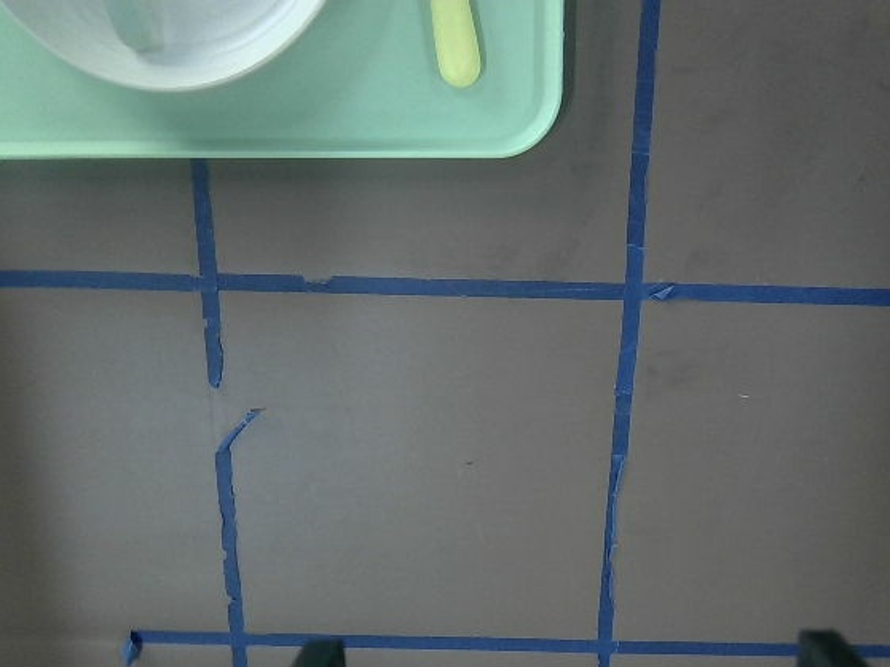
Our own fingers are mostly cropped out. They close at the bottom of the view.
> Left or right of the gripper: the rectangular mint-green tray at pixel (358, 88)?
left
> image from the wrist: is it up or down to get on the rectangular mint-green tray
up
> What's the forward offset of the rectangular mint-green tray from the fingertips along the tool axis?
9.8 inches
